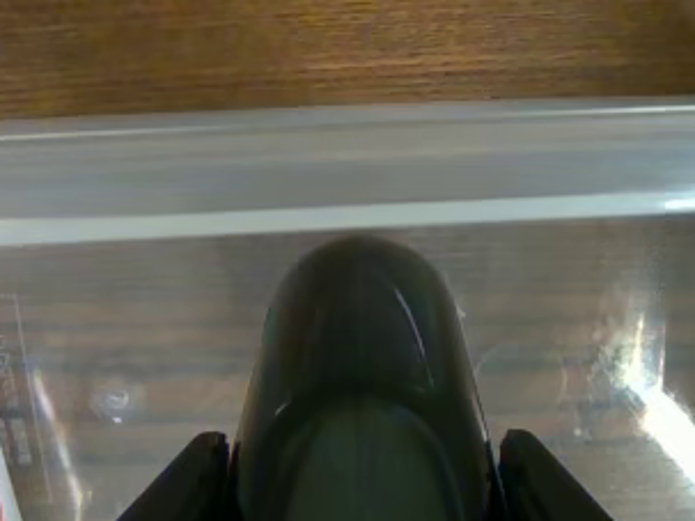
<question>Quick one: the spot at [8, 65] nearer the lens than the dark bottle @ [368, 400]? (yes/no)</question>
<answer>no</answer>
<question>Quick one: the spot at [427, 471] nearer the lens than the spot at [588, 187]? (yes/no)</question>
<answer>yes</answer>
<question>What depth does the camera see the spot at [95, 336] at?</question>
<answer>159 mm</answer>
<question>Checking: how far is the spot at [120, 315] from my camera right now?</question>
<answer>157 mm</answer>
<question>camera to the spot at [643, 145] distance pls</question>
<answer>146 mm</answer>
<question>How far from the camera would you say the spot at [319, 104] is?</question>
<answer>143 mm</answer>
